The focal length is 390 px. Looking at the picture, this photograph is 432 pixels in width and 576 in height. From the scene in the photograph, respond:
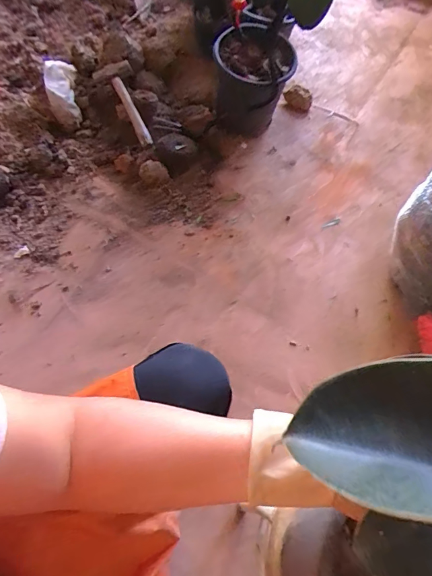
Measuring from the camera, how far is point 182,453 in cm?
33.4

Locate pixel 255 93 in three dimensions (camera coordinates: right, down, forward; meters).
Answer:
(0.109, -0.539, 1.090)

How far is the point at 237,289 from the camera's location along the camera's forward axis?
1058mm

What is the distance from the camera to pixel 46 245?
1.107m

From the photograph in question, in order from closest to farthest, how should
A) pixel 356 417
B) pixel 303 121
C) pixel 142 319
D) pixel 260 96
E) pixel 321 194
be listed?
pixel 356 417 < pixel 142 319 < pixel 260 96 < pixel 321 194 < pixel 303 121

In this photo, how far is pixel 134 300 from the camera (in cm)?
101.1

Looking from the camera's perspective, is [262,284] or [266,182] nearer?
[262,284]

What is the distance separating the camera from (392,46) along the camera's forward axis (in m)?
1.470

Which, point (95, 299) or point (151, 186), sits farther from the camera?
point (151, 186)

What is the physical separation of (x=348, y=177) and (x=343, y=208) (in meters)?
0.116

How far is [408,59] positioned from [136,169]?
107.7 centimetres

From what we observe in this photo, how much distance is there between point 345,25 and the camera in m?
1.507

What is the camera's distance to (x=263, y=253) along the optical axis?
3.693 feet

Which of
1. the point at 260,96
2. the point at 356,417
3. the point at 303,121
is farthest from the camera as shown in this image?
the point at 303,121

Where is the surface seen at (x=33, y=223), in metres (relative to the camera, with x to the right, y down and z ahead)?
(-0.524, -0.187, 1.134)

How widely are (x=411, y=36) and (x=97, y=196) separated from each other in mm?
1314

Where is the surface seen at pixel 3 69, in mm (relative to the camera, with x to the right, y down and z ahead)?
(-683, -700, 1263)

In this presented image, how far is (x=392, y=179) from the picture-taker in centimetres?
125.4

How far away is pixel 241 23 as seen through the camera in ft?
3.642

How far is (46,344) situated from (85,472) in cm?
70.9

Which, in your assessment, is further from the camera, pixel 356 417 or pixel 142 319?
pixel 142 319

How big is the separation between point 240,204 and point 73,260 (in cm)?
51.6

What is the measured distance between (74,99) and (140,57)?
266 millimetres
